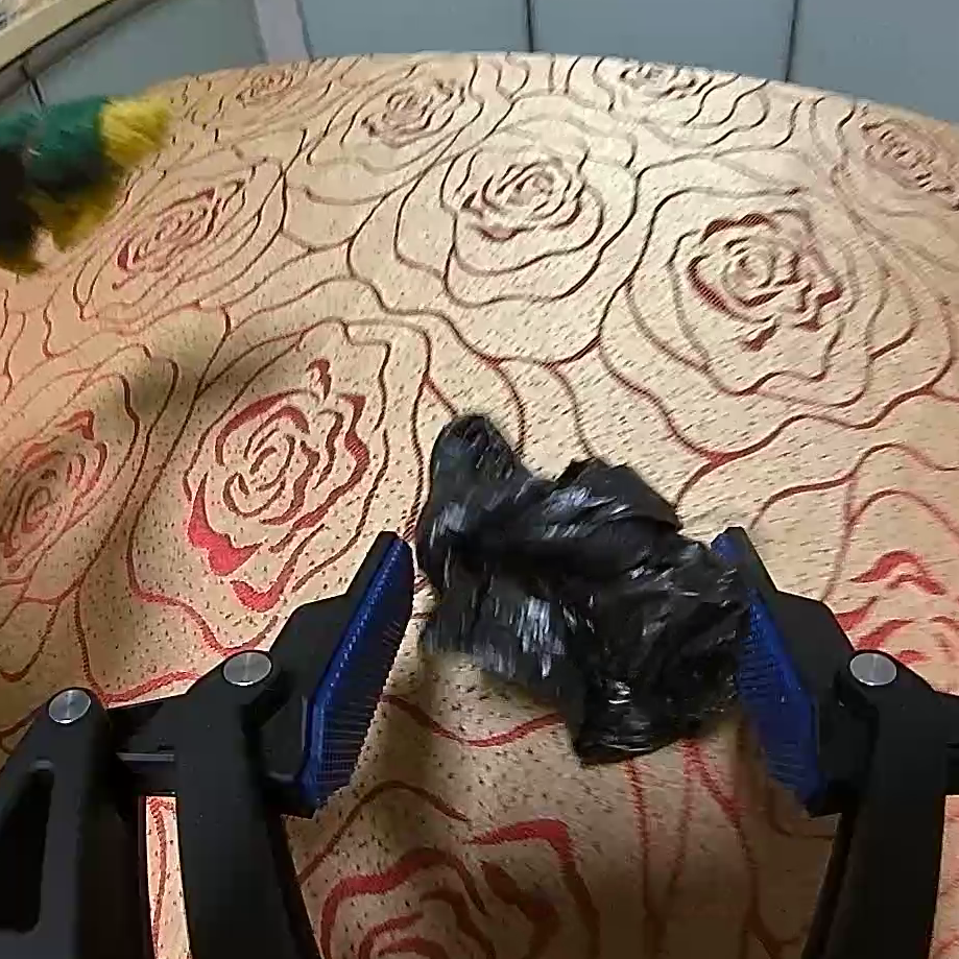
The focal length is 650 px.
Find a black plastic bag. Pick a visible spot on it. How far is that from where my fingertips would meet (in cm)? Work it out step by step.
Where the fingertips would meet: at (567, 565), depth ≈ 12.9 cm
Black plastic bag: at (575, 590), depth ≈ 11.9 cm
Forward = object depth - fingertip depth = 11.9 - 12.9 = -1.0 cm
Right of the fingertips ≈ 0.2 cm
Down from the fingertips ≈ 0.2 cm
Total distance = √(forward² + right² + down²) = √((-1.0)² + 0.2² + 0.2²) = 1.0 cm
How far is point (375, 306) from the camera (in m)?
0.21
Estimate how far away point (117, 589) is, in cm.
14.2
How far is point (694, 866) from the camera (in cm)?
10.0
